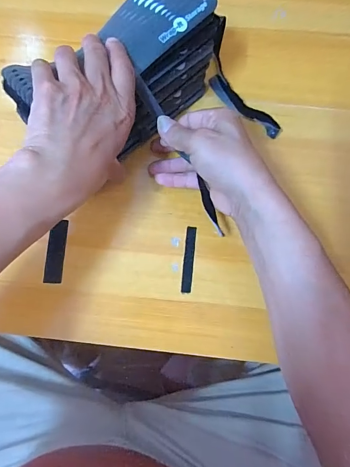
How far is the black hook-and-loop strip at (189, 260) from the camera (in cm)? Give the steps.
Edges: (191, 226), (185, 293)
True span ≈ 7.3 cm
Span in the image = √((191 − 185)² + (293 − 226)²) = 67 px
Focal length ≈ 340 px
Distance from the camera = focal length × true span ÷ span in the image = 340 × 7.3 ÷ 67 = 37.0 cm
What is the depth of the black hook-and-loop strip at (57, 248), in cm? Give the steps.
Edges: (59, 221), (51, 284)
True span ≈ 6.8 cm
Span in the image = √((59 − 51)² + (284 − 221)²) = 64 px
Distance from the camera = focal length × true span ÷ span in the image = 340 × 6.8 ÷ 64 = 36.1 cm
